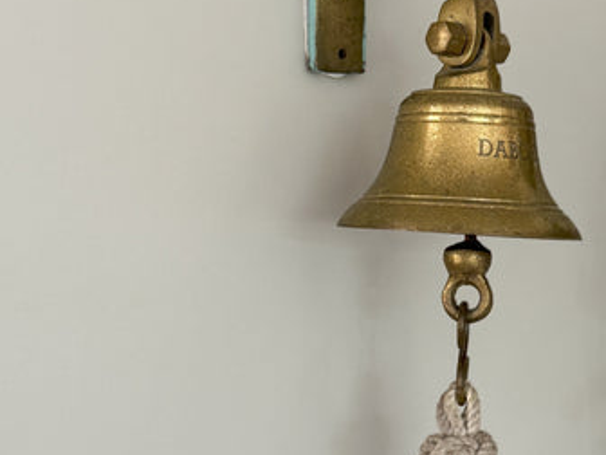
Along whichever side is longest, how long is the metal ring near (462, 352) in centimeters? 4.5
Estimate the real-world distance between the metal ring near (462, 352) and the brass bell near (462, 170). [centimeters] 8.5
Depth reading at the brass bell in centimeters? 83.4
